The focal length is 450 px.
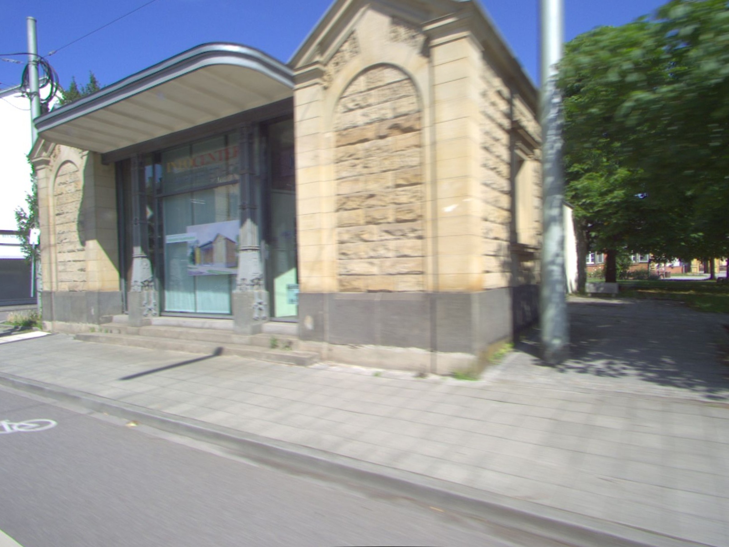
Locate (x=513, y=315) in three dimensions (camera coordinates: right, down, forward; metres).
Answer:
(2.15, 0.58, 6.36)

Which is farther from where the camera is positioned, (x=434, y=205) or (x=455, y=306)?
(x=455, y=306)

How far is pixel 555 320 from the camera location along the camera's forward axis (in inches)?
366

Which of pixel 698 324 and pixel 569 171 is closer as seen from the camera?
pixel 569 171

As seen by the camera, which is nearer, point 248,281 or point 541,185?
point 248,281

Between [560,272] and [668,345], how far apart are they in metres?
11.9

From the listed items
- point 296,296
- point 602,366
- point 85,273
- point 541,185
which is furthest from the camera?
point 541,185

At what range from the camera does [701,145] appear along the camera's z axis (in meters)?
4.51

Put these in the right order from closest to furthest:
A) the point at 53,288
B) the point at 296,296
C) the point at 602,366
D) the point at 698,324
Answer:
the point at 602,366
the point at 296,296
the point at 698,324
the point at 53,288

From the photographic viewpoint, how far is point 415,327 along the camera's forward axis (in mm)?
5943

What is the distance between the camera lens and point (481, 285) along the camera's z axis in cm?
757

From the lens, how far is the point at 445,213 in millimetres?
6348

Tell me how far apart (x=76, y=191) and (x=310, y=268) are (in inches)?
296

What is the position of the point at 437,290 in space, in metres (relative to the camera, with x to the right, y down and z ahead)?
(1.00, 0.22, 6.04)

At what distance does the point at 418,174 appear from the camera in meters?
5.96

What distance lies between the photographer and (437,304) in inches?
232

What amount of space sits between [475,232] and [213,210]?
5.44 meters

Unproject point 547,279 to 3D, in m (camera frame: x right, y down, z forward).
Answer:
(6.89, 0.21, 16.50)

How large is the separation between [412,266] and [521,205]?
1835mm

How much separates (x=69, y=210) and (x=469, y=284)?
33.8 feet

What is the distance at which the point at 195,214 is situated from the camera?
32.3 feet

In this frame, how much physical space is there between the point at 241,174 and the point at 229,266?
1.73 meters

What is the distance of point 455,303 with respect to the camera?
21.6 feet
